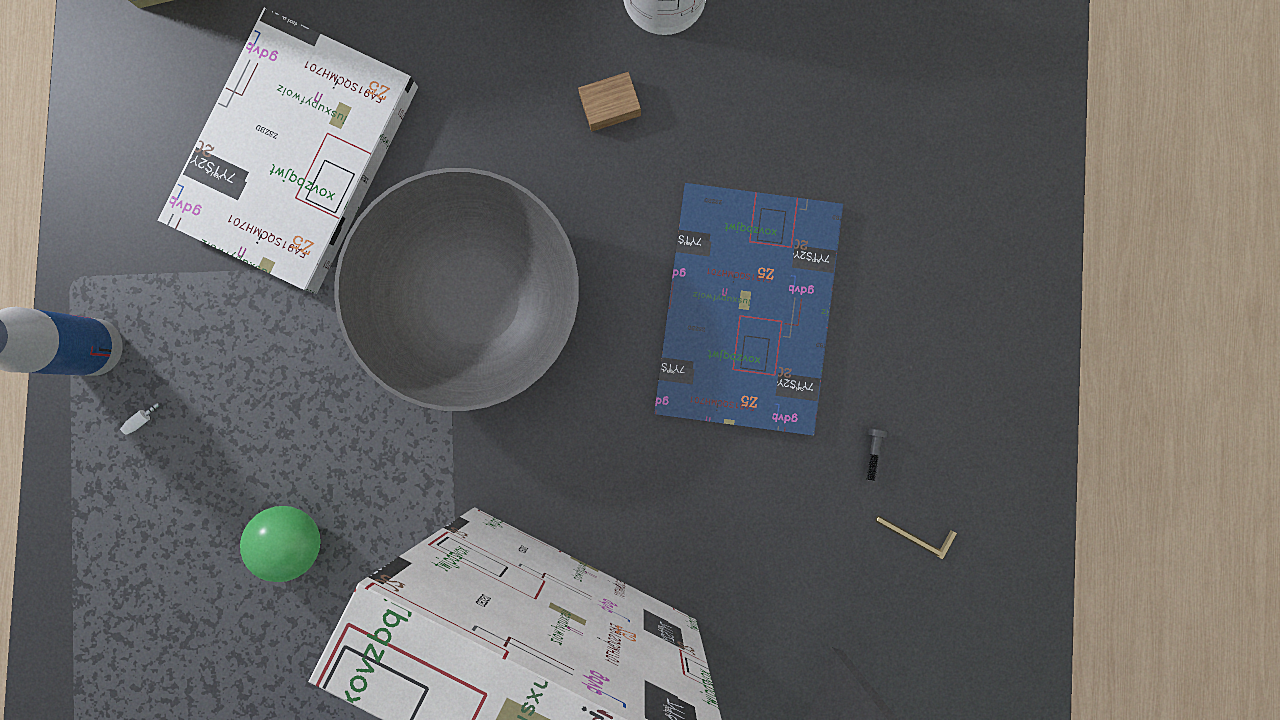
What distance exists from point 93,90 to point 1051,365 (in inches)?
31.46

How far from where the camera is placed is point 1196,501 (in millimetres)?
1335

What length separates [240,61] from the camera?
726mm

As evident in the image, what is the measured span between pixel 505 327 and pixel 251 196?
21.9 centimetres

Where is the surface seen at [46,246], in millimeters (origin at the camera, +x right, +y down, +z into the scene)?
(-475, -91, 746)

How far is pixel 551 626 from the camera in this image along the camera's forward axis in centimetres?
51.8

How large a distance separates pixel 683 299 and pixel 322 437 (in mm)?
306

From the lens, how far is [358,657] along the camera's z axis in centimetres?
43.1

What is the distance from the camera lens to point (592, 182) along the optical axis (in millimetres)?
748

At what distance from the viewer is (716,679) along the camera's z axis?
731mm

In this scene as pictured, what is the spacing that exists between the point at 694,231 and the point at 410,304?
0.758ft

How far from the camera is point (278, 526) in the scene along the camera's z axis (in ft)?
2.249

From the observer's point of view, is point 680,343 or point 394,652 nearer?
point 394,652

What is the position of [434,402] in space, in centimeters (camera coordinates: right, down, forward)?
(-14.9, 3.1, 67.5)

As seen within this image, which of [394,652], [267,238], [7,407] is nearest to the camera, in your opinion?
[394,652]

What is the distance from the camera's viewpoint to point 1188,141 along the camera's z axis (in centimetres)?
135.7

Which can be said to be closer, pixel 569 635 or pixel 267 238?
pixel 569 635
